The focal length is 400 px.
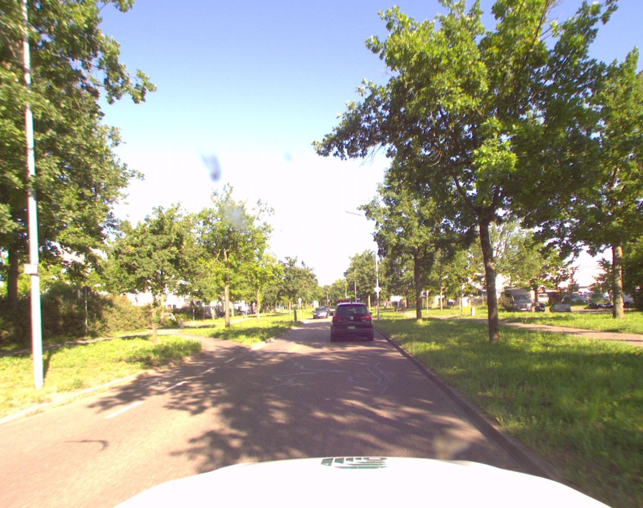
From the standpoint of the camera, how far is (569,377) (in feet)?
20.0

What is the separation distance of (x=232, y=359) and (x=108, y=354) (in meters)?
3.89

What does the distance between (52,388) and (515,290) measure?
4408cm

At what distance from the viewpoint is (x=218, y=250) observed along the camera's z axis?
27817mm

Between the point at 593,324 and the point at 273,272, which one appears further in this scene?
the point at 273,272

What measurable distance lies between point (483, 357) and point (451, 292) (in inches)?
2337

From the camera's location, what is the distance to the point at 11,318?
19.3 metres

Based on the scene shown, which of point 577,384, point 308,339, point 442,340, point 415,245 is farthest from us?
point 415,245

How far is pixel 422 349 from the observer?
432 inches

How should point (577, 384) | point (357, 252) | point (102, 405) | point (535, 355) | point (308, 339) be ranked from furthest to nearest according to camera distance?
point (357, 252) → point (308, 339) → point (535, 355) → point (102, 405) → point (577, 384)

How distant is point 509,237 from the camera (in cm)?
3010

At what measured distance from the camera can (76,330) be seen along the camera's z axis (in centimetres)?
2303

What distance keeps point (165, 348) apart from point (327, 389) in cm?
926

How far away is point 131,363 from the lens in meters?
11.3

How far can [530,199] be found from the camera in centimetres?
1047

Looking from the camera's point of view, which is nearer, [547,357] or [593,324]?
[547,357]

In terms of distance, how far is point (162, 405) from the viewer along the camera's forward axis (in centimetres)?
671

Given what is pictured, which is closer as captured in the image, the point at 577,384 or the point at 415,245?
the point at 577,384

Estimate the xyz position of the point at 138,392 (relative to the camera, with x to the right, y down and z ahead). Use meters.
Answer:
(-3.71, 2.80, 8.21)

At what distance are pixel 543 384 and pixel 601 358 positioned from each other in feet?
8.35

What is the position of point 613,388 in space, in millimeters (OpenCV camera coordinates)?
(4046, 1818, 5140)

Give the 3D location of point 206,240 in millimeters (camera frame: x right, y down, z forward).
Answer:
(-7101, -752, 26165)

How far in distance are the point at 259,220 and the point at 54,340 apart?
41.8 ft
